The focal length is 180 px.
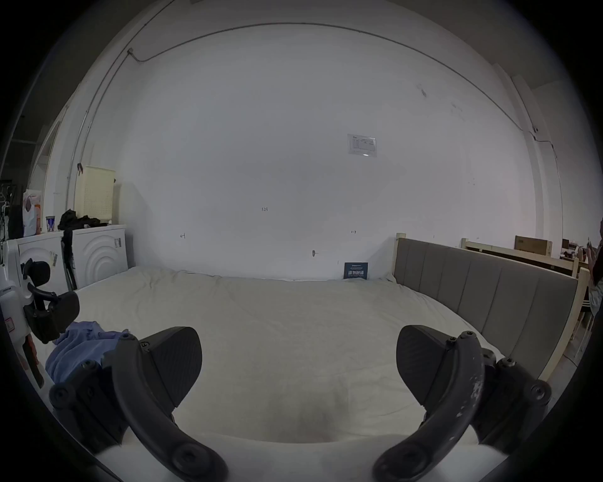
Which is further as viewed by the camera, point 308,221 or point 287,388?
point 308,221

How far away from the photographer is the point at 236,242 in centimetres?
117.1

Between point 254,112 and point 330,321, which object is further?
point 254,112

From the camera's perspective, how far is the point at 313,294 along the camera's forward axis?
919 mm

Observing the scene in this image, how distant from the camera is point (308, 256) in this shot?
1.20 metres

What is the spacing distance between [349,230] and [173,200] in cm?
133.9

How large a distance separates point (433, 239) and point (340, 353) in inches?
51.29

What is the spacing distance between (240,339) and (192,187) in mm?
1123

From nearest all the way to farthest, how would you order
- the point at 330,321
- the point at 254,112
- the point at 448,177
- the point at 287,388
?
the point at 287,388 → the point at 330,321 → the point at 254,112 → the point at 448,177

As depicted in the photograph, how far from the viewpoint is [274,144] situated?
1112mm

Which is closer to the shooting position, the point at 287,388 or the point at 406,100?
the point at 287,388

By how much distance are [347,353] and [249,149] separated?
50.37 inches

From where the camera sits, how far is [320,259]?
3.971 ft

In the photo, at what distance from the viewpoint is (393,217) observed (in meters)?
1.20

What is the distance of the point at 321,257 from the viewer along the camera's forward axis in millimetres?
1209

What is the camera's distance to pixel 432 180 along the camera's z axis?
3.875 feet

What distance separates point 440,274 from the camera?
665 mm

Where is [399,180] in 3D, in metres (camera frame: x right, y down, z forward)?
(0.748, -0.467, 1.176)

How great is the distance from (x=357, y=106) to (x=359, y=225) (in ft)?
3.15

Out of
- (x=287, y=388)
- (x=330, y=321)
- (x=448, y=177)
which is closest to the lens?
(x=287, y=388)

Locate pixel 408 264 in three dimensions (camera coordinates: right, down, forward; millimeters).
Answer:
(655, 140, 962)

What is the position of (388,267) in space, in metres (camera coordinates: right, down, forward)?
(0.659, 0.198, 1.236)

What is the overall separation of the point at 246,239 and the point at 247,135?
748 mm
